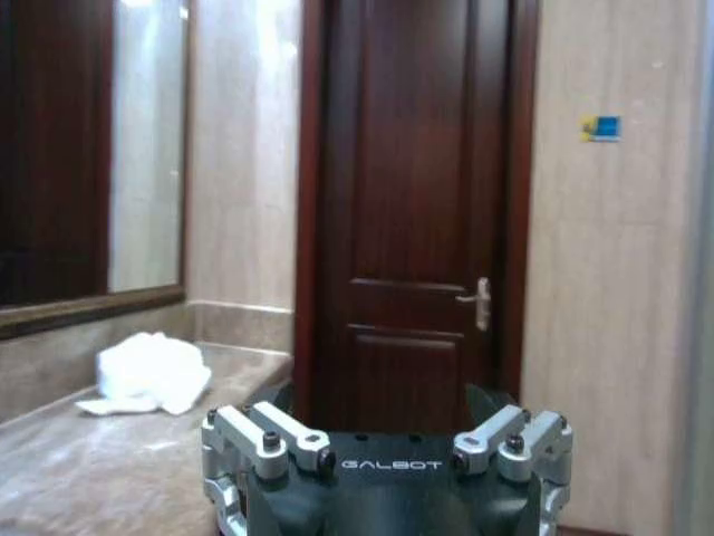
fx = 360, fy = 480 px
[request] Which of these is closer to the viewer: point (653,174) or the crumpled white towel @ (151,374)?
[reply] The crumpled white towel @ (151,374)
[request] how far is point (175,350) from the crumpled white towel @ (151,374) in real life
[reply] 0.13 m
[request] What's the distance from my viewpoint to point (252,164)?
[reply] 1.39 m
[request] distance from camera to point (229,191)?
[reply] 1.39 m
